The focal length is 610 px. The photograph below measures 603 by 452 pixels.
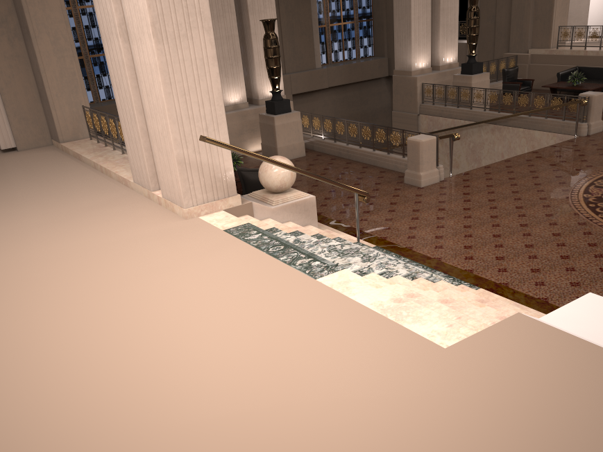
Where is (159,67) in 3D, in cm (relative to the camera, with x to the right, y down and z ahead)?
(-149, -165, 675)

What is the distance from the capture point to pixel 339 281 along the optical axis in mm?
5277

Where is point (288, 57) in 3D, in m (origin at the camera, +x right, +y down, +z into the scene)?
(-0.45, -5.87, 22.61)

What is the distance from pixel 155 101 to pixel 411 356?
4441mm

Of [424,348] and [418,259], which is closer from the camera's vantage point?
[424,348]

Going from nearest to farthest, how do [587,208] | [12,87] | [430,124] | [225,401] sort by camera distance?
[225,401] → [587,208] → [12,87] → [430,124]

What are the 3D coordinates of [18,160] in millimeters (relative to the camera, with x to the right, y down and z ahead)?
(-5095, -1156, 11373)

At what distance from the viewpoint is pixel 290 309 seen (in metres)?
4.87

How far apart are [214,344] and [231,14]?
431 inches

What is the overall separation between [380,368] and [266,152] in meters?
10.3

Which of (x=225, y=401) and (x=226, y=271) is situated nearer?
(x=225, y=401)

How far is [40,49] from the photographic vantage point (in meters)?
11.4

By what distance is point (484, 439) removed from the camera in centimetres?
320

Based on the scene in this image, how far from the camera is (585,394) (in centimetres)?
348

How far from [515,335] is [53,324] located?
11.9 ft

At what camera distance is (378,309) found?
15.5 ft

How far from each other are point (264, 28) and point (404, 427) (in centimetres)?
1104

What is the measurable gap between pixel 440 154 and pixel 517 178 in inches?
240

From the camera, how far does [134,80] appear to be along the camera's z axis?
768 cm

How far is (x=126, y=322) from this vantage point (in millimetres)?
4929

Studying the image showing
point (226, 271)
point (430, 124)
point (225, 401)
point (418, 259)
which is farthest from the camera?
point (430, 124)

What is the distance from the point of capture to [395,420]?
342 cm

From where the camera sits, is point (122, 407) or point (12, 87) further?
point (12, 87)
